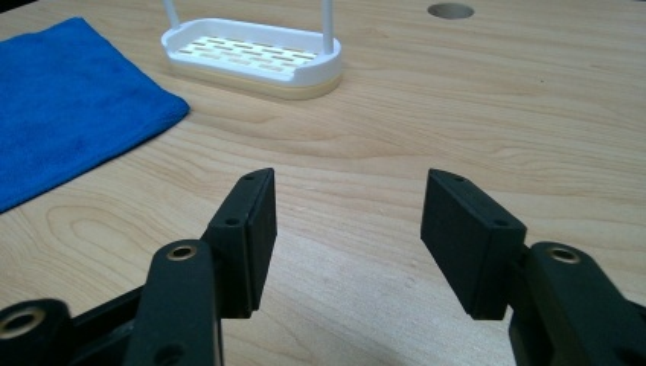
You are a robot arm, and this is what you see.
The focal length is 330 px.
Which is further into the scene, point (x=183, y=113) or point (x=355, y=238)?
Answer:
point (x=183, y=113)
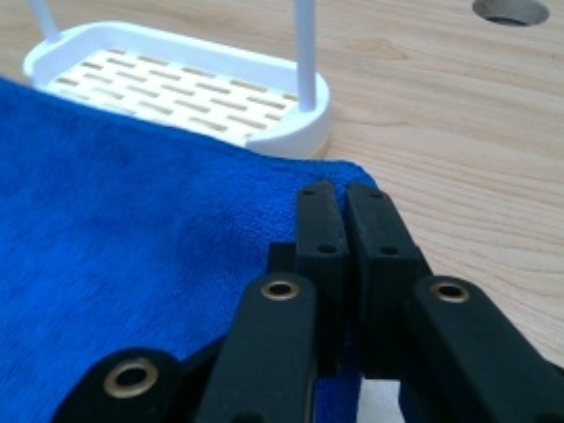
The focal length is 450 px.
Which is further into the scene, point (x=247, y=309) or point (x=307, y=7)?
Answer:
point (x=307, y=7)
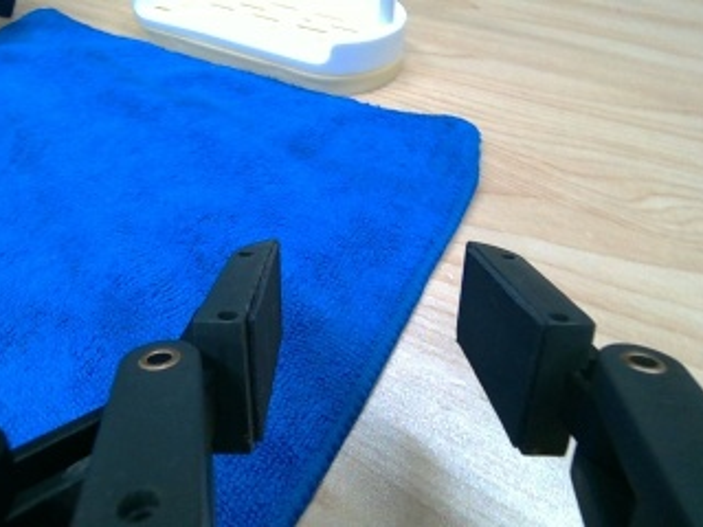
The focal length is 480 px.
Which is further into the scene, point (x=18, y=315) or point (x=86, y=486)?
Answer:
point (x=18, y=315)
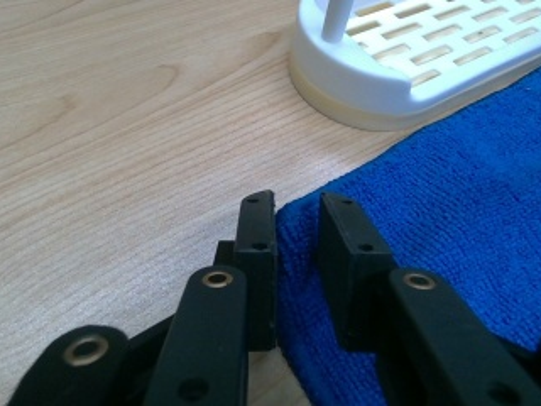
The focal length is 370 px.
Which is further into the scene, point (x=19, y=163) or point (x=409, y=61)?
Answer:
point (x=409, y=61)
